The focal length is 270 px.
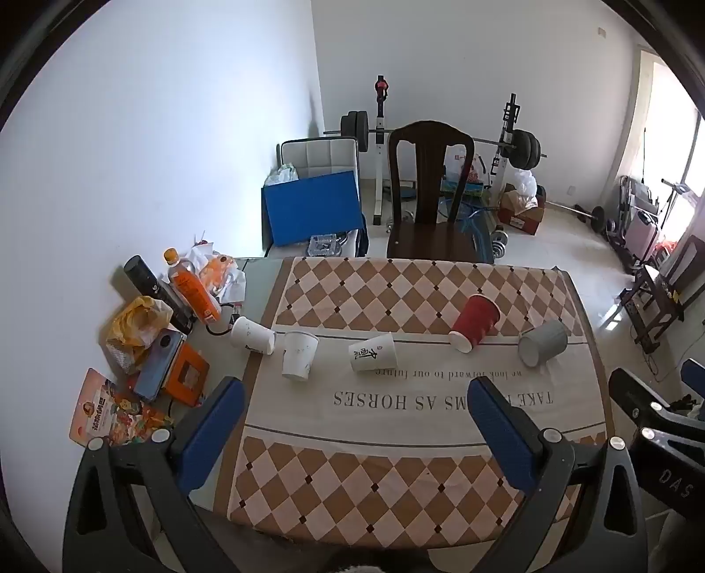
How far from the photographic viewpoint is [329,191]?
46.91 inches

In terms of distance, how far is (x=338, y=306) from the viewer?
2.151ft

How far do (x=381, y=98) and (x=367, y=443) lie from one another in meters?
2.02

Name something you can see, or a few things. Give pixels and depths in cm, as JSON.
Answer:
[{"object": "white printed cup", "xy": [374, 353], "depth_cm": 50.7}, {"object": "dark wooden chair", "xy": [429, 194], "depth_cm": 125.7}, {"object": "red cup", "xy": [475, 323], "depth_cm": 52.3}, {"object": "orange box", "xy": [185, 375], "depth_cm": 47.5}, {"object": "checkered tablecloth", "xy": [396, 463], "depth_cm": 42.5}, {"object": "yellow bag", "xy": [137, 326], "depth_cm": 44.0}]

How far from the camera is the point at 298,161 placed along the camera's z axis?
4.125 feet

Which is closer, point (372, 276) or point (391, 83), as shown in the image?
point (372, 276)

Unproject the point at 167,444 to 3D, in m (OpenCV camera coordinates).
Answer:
(-0.060, 0.047, 0.062)

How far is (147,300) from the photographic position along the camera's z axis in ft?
1.50

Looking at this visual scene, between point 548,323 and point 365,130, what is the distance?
172.4 centimetres

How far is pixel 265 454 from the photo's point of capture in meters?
0.44

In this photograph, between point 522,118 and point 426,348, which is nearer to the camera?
point 426,348

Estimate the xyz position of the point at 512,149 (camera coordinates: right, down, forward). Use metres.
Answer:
(1.208, -1.144, 1.586)

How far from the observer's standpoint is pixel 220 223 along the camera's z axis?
0.83 meters

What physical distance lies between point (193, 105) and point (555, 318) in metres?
1.20

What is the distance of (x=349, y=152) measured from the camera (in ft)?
3.95

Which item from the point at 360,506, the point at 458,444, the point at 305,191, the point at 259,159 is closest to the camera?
the point at 360,506

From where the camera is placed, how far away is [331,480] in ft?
1.35

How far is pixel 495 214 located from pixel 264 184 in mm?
1889
